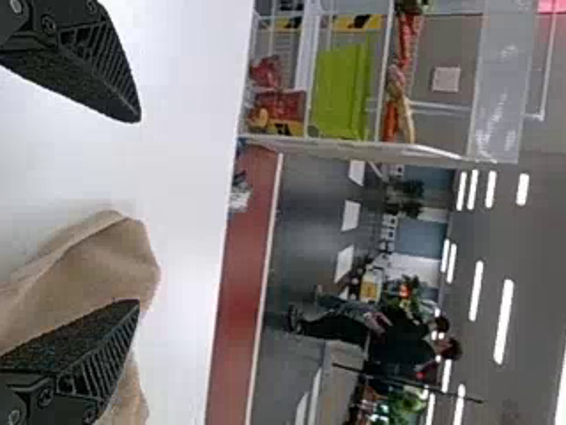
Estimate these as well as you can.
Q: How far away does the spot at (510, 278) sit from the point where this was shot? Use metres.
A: approx. 5.764m
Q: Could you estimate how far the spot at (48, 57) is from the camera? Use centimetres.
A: approx. 13.6cm
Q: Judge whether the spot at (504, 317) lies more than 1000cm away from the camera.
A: no
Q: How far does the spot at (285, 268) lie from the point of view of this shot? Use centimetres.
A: approx. 367.3cm
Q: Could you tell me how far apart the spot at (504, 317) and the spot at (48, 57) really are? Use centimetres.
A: approx. 675.1cm
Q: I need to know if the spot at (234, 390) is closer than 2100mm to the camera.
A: no
